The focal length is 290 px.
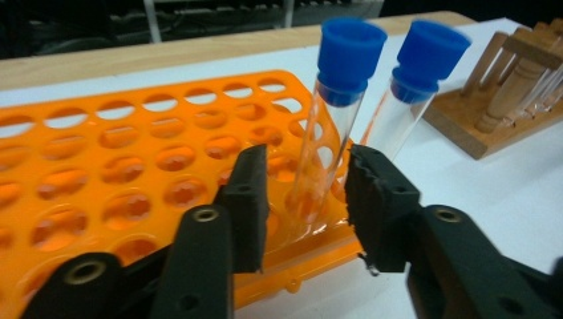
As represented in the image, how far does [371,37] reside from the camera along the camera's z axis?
7.2 cm

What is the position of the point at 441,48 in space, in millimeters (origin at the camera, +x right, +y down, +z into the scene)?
(41, -28, 73)

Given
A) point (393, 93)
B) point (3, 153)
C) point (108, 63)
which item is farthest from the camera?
point (108, 63)

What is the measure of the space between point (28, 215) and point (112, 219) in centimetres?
2.9

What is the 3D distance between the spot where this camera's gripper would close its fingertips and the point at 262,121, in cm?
5.7

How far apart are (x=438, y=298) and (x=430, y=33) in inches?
2.54

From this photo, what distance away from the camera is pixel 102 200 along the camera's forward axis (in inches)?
4.51

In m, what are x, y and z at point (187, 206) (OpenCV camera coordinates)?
(-0.039, 0.019, 0.120)

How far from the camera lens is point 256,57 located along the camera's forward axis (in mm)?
307

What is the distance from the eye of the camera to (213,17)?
1911 mm

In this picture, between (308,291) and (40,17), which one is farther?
(40,17)

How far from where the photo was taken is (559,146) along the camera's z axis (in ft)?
0.819

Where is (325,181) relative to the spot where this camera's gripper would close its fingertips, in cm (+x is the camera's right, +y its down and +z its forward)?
(0.5, -0.1, -2.1)

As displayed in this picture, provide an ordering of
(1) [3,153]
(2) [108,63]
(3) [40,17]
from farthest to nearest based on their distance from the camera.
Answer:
(3) [40,17] → (2) [108,63] → (1) [3,153]

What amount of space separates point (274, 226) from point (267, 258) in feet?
0.044

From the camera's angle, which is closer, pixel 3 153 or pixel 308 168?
pixel 308 168

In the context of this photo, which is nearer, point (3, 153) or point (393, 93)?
point (393, 93)

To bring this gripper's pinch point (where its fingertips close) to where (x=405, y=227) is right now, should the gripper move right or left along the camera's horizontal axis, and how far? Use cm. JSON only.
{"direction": "right", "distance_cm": 2.2}

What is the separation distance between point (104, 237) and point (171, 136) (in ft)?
0.189

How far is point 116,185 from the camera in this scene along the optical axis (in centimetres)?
12.0

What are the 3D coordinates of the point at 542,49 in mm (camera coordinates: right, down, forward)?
(158, -67, 173)

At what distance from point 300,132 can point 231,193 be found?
94 millimetres

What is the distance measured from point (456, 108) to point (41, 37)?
2008 millimetres

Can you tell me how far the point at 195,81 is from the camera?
176 millimetres

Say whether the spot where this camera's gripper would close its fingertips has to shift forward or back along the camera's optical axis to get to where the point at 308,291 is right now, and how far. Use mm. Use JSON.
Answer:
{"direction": "forward", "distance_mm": 31}

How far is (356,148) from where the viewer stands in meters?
0.093

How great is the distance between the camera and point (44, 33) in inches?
61.09
